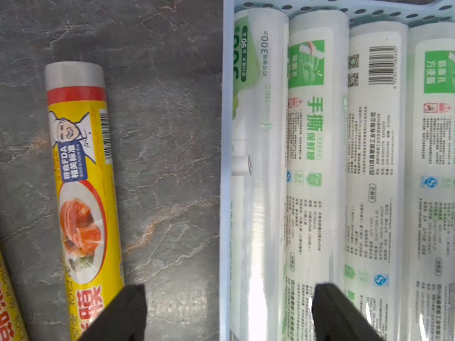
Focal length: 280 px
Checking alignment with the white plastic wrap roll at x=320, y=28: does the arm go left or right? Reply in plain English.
Relative to the gripper, the white plastic wrap roll at x=320, y=28 is on the right.

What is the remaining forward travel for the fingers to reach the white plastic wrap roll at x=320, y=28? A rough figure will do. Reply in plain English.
Only counting the approach direction, the white plastic wrap roll at x=320, y=28 is forward of the fingertip plane by 15 centimetres.

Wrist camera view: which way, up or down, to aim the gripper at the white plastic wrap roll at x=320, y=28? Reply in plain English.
The gripper, to aim squarely at the white plastic wrap roll at x=320, y=28, must move in the image up.

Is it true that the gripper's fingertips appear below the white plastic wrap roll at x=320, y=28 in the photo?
Yes.

